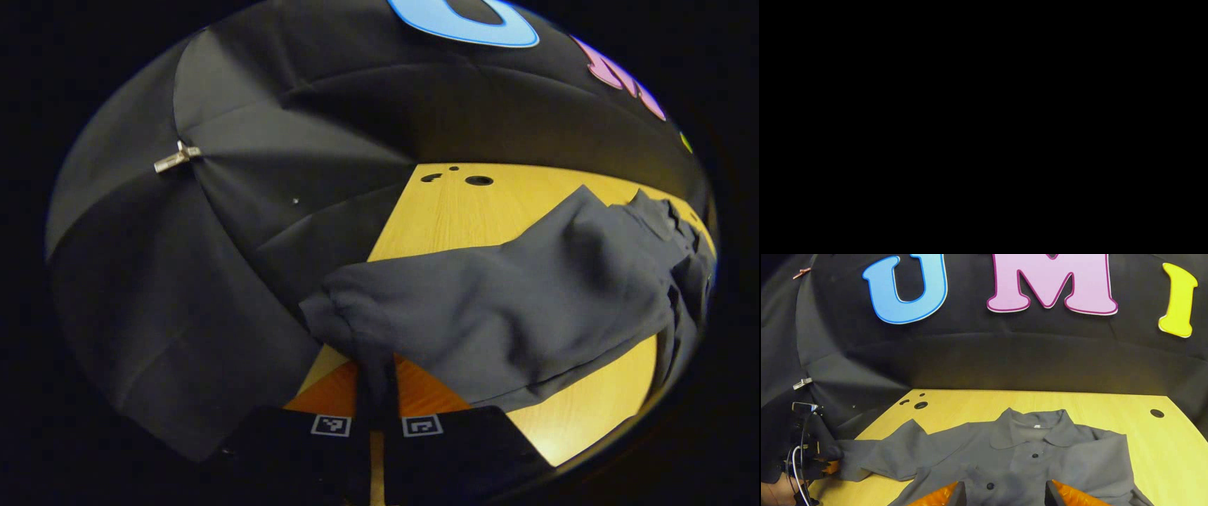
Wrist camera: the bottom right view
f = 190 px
### Identify whichever of the grey button-up shirt at (1022, 464) and the point at (1053, 285) lies farther from the camera.
the point at (1053, 285)

### What is the true 3D distance from the grey button-up shirt at (1022, 464) to the point at (852, 322)?
31.1 in

### What's the 3D distance the point at (967, 282) to the point at (1053, 285)?
9.1 in

### Which of the two, the point at (852, 322) or the point at (967, 282), is further from the camera?
the point at (852, 322)

